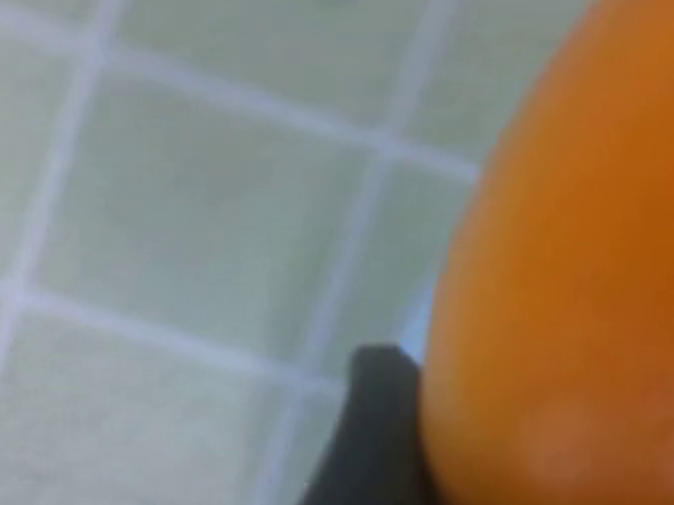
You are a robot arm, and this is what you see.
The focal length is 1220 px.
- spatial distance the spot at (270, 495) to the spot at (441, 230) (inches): 2.3
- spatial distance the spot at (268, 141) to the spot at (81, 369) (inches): 2.1
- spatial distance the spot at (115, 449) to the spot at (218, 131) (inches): 2.4
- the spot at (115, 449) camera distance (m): 0.223
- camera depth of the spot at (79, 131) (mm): 212
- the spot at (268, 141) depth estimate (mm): 214
